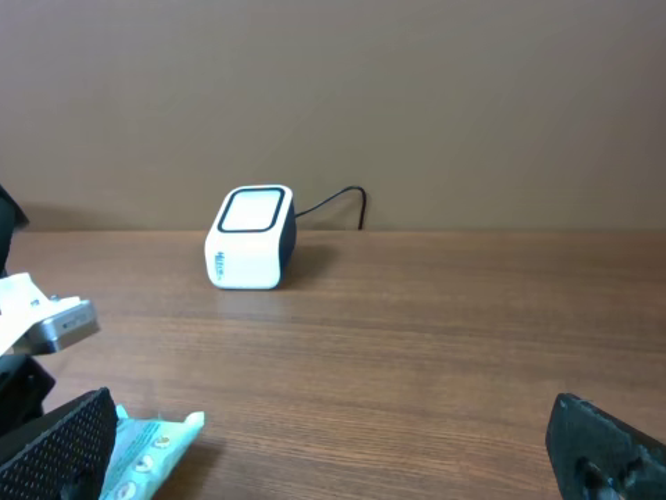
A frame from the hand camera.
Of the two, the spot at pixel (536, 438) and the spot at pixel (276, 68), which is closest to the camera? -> The spot at pixel (536, 438).
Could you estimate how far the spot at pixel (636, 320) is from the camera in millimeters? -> 406 millimetres.
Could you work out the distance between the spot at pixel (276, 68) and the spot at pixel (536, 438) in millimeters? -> 495 millimetres.
